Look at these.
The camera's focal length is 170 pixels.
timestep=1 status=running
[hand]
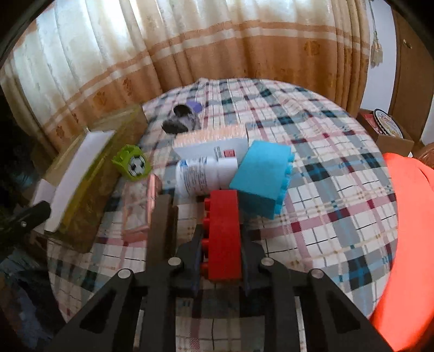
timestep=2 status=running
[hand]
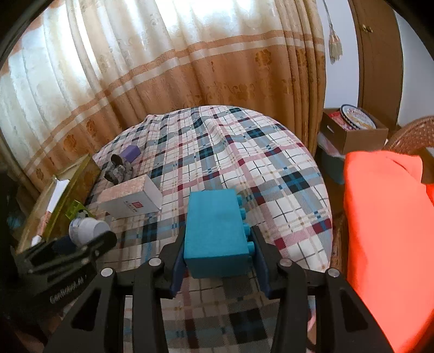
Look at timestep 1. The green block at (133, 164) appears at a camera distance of 18.2 cm.
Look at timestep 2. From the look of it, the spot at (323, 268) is 9.5 cm from the camera.
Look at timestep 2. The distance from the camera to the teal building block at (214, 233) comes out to 10.2 cm.
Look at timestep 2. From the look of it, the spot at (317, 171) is 15.7 cm from the camera.
